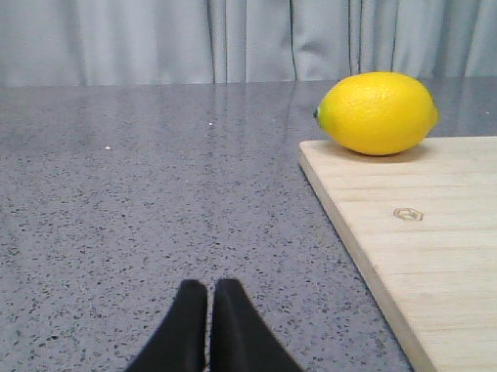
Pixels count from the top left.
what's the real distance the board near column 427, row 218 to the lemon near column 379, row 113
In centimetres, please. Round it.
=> approximately 9 centimetres
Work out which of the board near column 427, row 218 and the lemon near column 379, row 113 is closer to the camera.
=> the board
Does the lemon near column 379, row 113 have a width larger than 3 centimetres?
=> yes
